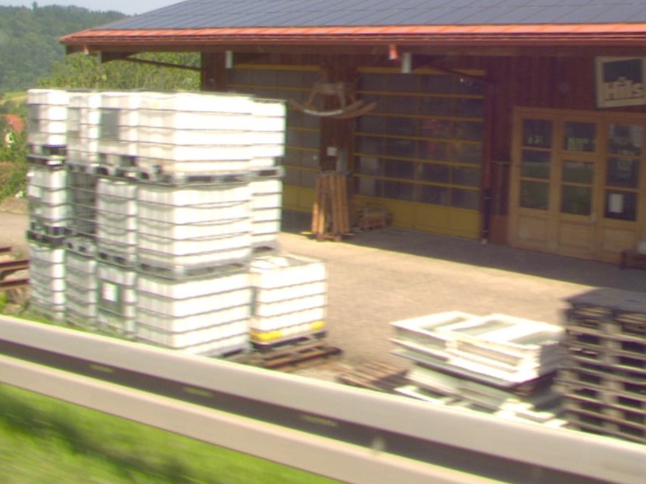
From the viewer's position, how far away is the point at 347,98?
80.1 ft

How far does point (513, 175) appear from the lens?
20.7 metres

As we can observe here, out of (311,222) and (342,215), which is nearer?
(342,215)

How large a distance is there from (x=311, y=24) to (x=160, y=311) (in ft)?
37.4

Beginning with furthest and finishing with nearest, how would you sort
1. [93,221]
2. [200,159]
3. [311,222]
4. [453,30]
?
[311,222] → [453,30] → [93,221] → [200,159]

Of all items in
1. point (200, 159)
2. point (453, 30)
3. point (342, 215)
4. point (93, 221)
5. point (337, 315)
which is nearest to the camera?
point (200, 159)

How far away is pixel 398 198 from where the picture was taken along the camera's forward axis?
26.3 m

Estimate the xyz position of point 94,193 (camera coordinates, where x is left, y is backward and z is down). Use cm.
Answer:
(346, -1360, -76)

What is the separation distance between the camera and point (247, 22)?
22.6 metres

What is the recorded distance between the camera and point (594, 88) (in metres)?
18.8

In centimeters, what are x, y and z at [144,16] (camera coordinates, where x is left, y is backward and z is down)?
(570, -2765, -710)

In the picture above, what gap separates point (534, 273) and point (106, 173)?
9.89 m

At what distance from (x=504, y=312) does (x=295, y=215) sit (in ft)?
39.3

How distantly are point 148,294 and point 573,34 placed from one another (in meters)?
8.90

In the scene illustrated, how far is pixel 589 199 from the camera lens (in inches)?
885

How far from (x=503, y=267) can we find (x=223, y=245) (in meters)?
9.22

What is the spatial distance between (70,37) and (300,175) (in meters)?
8.08

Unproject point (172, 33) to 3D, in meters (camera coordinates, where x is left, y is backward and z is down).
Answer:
(4.14, -23.77, -5.67)

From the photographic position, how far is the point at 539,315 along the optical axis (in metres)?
14.9

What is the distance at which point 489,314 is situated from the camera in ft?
49.1

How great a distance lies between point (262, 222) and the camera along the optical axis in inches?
509

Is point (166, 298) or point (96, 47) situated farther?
point (96, 47)

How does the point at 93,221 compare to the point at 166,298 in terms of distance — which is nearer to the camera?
the point at 166,298
